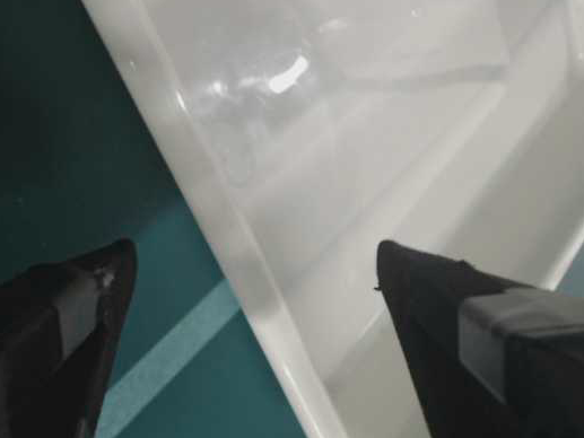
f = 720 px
In this picture, how far from the camera is pixel (477, 296)?
1. 11 centimeters 2. 1 centimeter 3. 3 centimeters 4. 6 centimeters
=> 1.
Guess how far pixel (276, 190) is from the lens.
1. 8 centimeters 2. 4 centimeters 3. 22 centimeters 4. 13 centimeters
=> 3.
Estimate the distance from the camera to pixel (434, 356).
1. 10 centimeters 2. 14 centimeters
=> 2.
